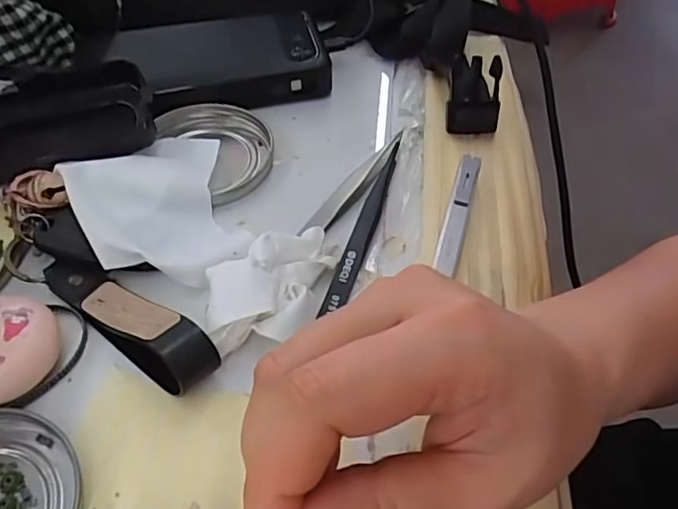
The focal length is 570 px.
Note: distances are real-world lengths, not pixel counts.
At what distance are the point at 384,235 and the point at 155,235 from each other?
0.377 feet

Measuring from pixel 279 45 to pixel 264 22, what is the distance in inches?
1.09

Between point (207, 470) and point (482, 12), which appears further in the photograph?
point (482, 12)

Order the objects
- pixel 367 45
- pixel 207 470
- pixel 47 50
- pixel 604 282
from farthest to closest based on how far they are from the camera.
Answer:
1. pixel 367 45
2. pixel 47 50
3. pixel 604 282
4. pixel 207 470

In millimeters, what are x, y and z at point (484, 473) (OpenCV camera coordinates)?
(39, 58, 151)

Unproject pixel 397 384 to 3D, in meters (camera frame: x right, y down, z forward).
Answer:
(0.013, 0.030, 0.131)

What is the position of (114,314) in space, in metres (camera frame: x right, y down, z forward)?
(-0.099, 0.027, 0.252)

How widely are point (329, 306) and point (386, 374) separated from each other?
0.446ft

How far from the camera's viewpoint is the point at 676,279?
0.284 m

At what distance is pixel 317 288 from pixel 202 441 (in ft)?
0.276

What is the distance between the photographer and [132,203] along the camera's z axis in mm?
289

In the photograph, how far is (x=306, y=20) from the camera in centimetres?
38.6

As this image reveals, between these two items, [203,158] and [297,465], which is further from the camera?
[203,158]

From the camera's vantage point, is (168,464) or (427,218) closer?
(168,464)

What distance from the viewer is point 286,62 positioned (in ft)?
1.151

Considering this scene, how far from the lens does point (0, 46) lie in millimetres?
332

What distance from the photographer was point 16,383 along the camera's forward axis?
22.7 centimetres

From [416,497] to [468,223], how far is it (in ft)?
0.546

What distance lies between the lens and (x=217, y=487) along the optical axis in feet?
0.707

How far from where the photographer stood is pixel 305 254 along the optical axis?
0.896ft

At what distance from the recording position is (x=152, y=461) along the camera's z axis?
8.79 inches

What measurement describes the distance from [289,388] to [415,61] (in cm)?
32.0

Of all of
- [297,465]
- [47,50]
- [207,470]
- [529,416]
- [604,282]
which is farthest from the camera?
[47,50]
